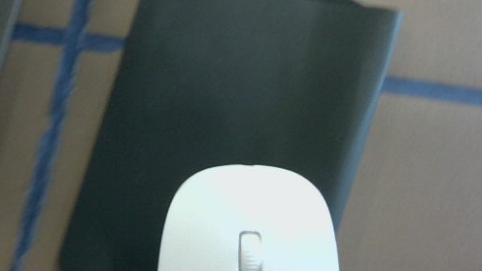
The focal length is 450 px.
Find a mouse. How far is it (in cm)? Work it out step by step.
Position in the image: (211, 255)
Opposite edges: (161, 239), (334, 239)
Span in the image = 334 - 161 = 173 px
Physical span ≈ 5.4 cm
Distance = focal length · physical span / span in the image = 450 · 5.4 / 173 = 14.0 cm
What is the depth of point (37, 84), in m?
0.227
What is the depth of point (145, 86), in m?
0.230
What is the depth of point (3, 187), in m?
0.213
